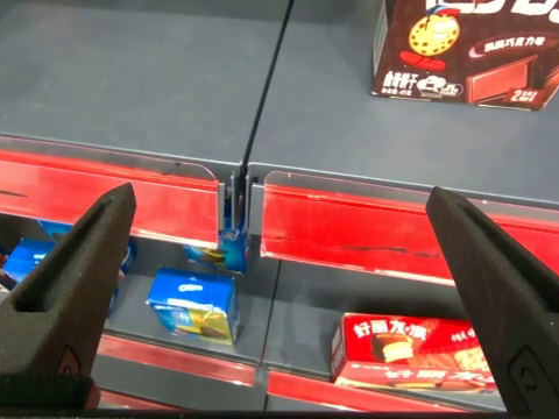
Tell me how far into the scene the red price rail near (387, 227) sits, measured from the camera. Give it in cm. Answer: 18.6
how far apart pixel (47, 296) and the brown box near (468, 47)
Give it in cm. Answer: 20.3
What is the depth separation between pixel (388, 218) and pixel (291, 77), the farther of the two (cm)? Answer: 4.7
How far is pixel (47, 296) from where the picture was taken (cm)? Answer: 7.7
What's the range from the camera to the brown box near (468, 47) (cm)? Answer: 18.8
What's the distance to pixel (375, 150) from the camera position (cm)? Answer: 19.7
